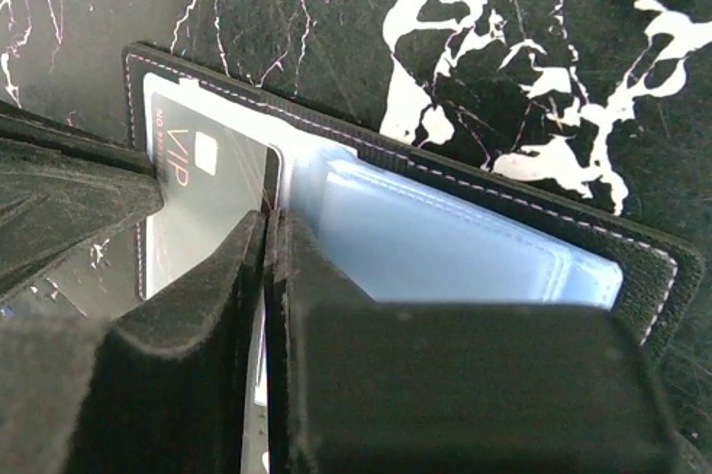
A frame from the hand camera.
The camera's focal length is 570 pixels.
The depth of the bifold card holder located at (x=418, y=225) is 12.9 centimetres.
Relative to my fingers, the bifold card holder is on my right.
